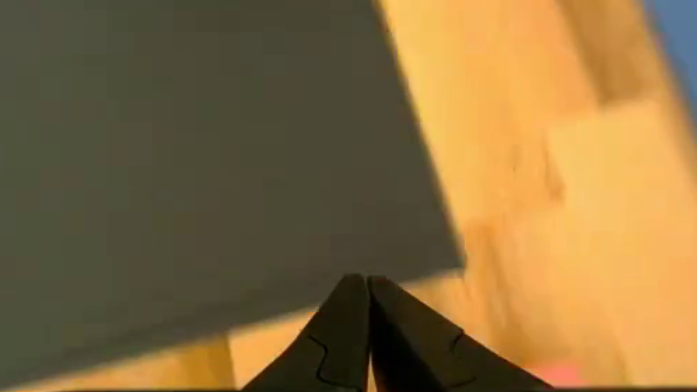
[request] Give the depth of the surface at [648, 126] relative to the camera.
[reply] approximately 174 mm
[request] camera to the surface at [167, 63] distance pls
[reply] approximately 195 mm
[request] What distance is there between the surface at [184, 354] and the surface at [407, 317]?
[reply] approximately 117 mm
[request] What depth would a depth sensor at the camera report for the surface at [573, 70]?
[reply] approximately 182 mm
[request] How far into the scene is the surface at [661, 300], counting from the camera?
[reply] approximately 159 mm
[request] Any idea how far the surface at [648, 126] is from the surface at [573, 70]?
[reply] approximately 34 mm
